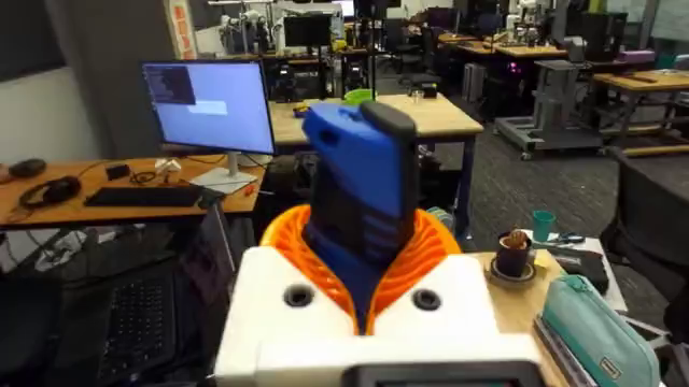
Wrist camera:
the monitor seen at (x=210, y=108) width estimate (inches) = 15
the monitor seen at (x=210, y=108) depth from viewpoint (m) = 1.60
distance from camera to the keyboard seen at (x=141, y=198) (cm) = 161
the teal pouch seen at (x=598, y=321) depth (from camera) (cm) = 66
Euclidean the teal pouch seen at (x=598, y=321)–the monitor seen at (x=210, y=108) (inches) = 58
